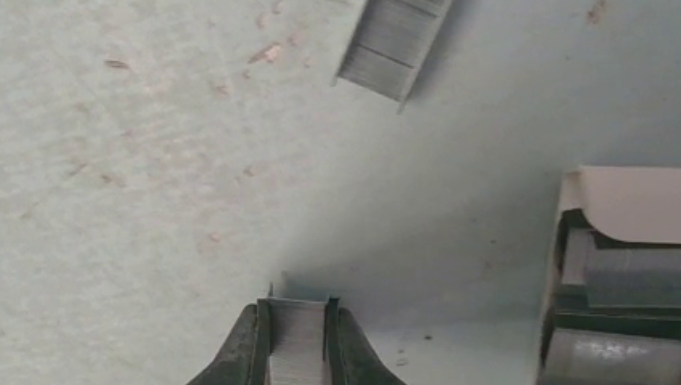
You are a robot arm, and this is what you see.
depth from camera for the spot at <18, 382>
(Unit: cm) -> approximately 17.7 cm
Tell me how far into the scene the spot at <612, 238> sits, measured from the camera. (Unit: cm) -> approximately 11.2 cm
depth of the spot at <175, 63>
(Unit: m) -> approximately 0.128 m
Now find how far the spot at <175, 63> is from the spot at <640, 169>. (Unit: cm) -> approximately 8.2 cm
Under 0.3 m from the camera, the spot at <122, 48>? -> yes
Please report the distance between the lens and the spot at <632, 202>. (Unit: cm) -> approximately 11.2 cm
